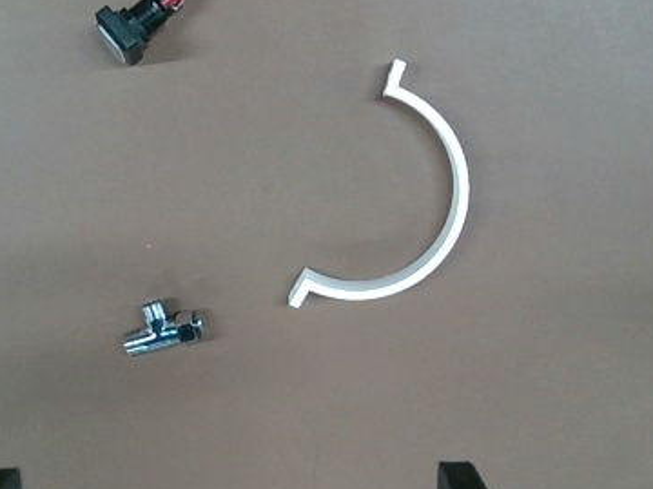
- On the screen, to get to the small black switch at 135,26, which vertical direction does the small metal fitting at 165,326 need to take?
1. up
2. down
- 1. up
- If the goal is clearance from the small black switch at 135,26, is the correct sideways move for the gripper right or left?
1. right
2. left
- 1. right
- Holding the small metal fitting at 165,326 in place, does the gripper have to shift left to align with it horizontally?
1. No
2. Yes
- 2. Yes
